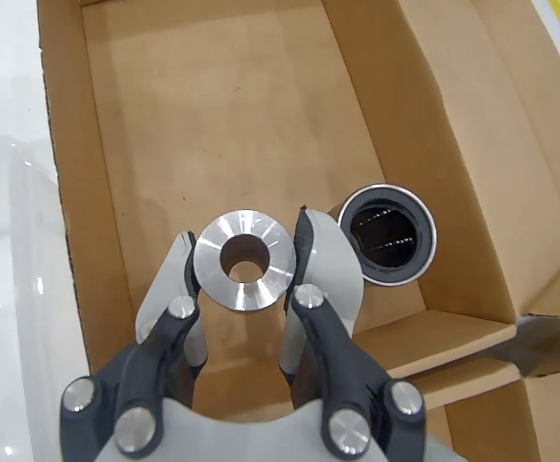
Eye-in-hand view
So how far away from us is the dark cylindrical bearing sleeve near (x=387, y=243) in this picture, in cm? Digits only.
16.3
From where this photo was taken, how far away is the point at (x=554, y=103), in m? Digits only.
0.289
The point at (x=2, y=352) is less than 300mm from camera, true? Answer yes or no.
yes
